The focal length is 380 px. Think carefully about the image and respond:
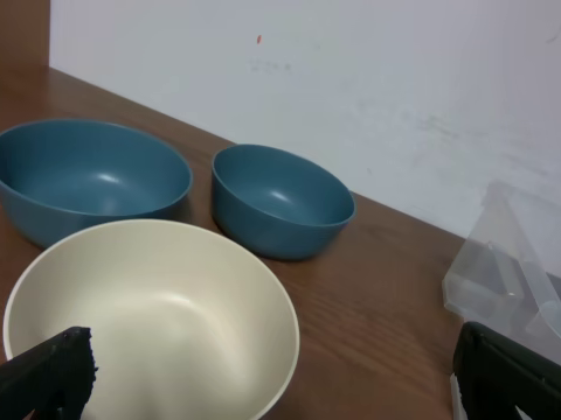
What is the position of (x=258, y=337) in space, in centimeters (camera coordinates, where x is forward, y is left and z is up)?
(27.0, 1.6, -9.1)

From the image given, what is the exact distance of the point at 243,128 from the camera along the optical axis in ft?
2.00

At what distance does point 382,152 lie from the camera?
0.58 metres

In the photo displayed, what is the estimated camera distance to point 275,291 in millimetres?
268

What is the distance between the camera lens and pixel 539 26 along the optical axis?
0.47m

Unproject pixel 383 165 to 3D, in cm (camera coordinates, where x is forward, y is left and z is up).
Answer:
(58.6, -15.7, 6.9)

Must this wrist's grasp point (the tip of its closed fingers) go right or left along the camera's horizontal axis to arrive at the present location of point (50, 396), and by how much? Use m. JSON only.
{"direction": "left", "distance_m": 0.043}

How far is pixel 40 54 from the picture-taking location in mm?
613

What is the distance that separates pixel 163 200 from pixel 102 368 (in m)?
0.19

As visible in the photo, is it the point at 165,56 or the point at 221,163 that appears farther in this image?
the point at 165,56

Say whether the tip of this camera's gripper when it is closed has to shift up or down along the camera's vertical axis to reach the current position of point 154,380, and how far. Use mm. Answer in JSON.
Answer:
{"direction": "down", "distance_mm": 79}

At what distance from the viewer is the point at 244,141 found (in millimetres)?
620

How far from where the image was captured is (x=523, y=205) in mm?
430

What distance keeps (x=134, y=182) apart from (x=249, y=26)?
292 millimetres

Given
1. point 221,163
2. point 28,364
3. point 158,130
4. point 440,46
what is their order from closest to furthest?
point 28,364
point 221,163
point 440,46
point 158,130

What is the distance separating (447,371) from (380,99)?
50.7 centimetres

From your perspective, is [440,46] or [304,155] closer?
[440,46]

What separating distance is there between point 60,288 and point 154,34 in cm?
46.6

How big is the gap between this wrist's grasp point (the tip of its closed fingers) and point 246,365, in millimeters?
187

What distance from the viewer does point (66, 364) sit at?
0.267ft

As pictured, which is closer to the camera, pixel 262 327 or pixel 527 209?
pixel 262 327

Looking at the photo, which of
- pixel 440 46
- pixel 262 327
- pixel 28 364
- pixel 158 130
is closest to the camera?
pixel 28 364

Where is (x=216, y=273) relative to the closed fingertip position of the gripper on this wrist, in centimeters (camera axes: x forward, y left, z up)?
(20.0, 4.6, -1.6)

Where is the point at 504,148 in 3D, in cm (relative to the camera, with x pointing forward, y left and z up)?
(53.7, -31.2, 8.6)

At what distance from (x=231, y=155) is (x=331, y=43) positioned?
223mm

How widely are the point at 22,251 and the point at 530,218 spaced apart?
51.1 cm

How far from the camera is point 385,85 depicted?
1.756 feet
